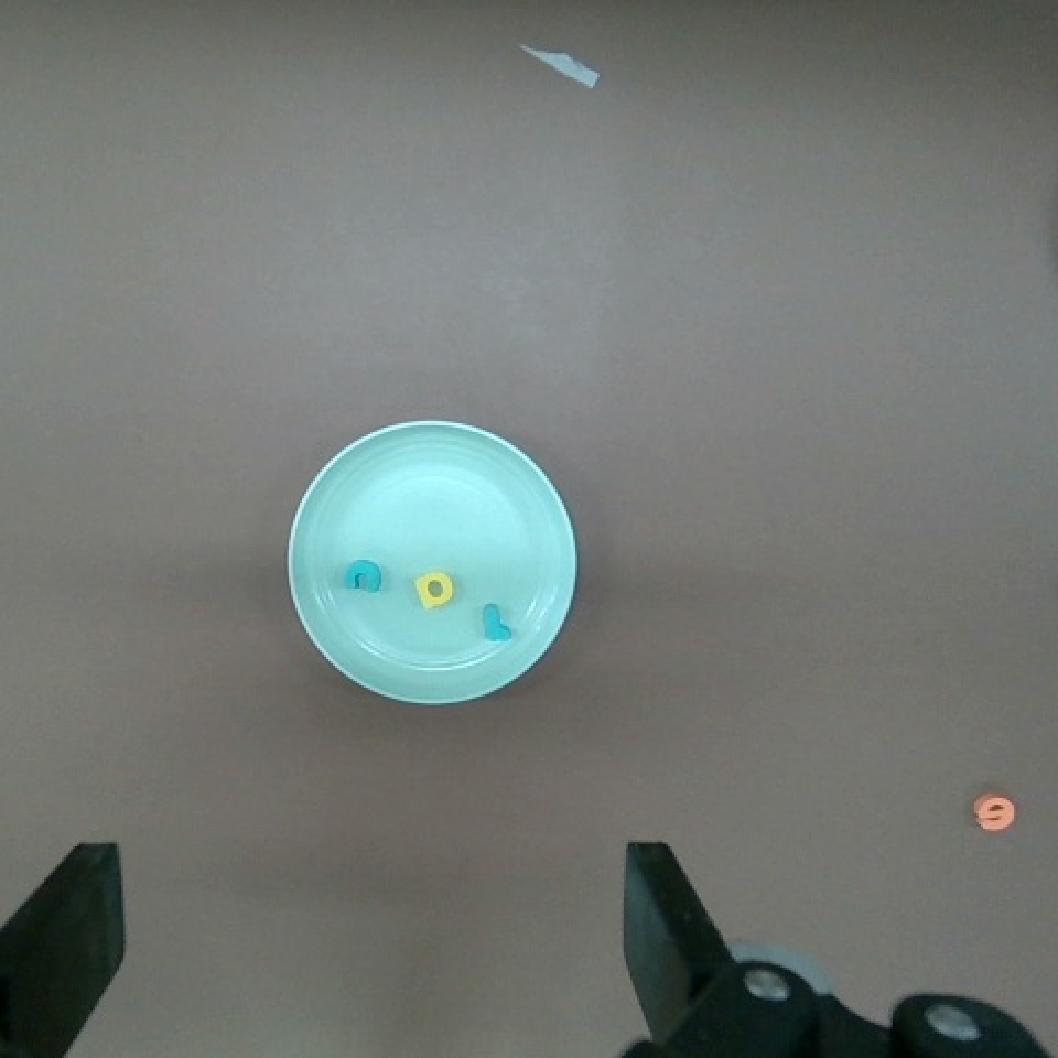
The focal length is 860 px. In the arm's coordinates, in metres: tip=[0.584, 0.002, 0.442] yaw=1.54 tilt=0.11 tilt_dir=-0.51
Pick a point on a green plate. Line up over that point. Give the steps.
Green plate: pixel (437, 483)
Spot straight below the gripper: (447, 510)
Offset right in the image ≈ -0.007 m
Offset up in the image ≈ 0.019 m
Image right, in the arm's axes = (cos(yaw), sin(yaw)) = (cos(1.54), sin(1.54)) = (0.031, 1.000)
Image up, in the arm's axes = (-sin(yaw), cos(yaw)) = (-1.000, 0.031)
Move = offset right × image right + offset up × image up = -0.007 × (0.031, 1.000) + 0.019 × (-1.000, 0.031) = (-0.019, -0.006) m
New position = tip + move = (0.584, 0.002) + (-0.019, -0.006) = (0.565, -0.004) m
Length of the move = √((-0.019)² + (-0.006)²) = 0.01992 m
Lined up to begin with (within 0.02 m)? 0.01992 < 0.02, so yes
